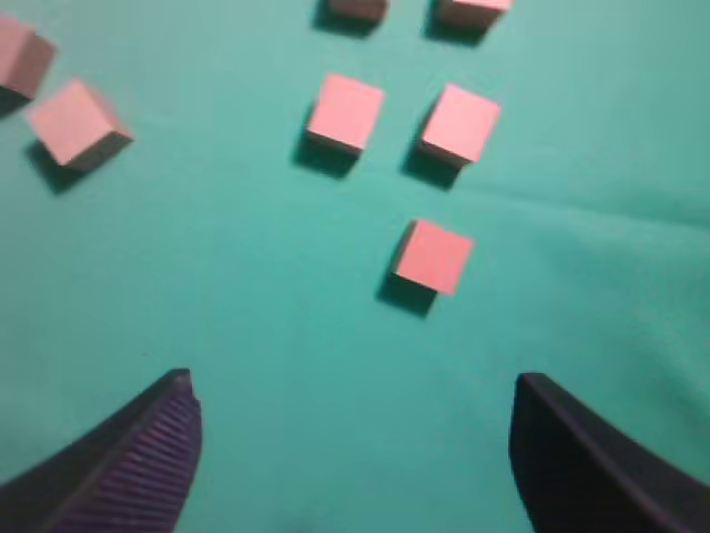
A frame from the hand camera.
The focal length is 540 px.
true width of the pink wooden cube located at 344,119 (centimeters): 3
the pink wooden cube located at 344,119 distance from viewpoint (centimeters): 27
